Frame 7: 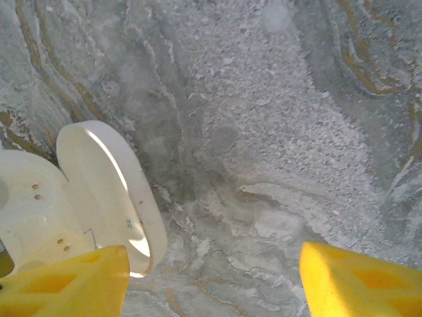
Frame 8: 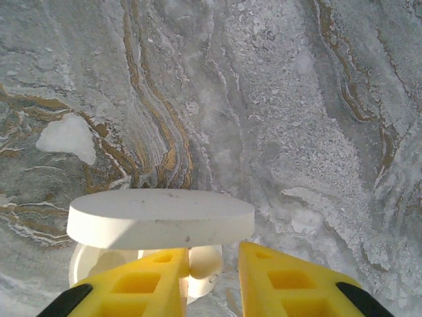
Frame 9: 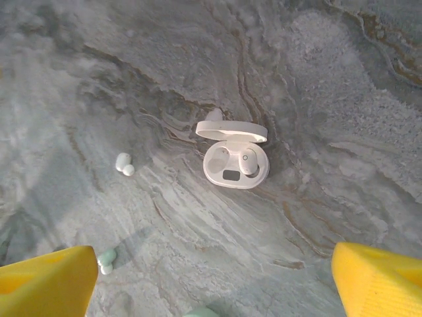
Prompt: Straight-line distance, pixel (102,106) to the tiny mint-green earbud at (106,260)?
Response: 18.8 centimeters.

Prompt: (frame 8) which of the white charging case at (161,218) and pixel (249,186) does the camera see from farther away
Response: Pixel (249,186).

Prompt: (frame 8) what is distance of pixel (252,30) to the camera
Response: 13.3 centimeters.

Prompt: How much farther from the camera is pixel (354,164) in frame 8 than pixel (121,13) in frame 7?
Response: 7.1 centimeters.

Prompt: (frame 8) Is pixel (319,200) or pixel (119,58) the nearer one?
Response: Pixel (119,58).

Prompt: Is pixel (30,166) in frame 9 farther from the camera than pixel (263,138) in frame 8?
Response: Yep.

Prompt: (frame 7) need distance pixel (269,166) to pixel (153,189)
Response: 5.3 centimeters.

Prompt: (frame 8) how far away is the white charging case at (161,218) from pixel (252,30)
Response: 11.0 centimeters.

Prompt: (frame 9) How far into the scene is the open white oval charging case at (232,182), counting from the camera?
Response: 22.1 centimeters.

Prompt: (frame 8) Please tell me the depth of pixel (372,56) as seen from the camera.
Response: 17.0 centimeters.

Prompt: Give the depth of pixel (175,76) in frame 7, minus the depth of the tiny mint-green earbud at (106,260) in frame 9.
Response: -17.1 centimeters.

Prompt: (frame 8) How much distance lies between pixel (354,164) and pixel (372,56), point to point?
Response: 7.3 centimeters.

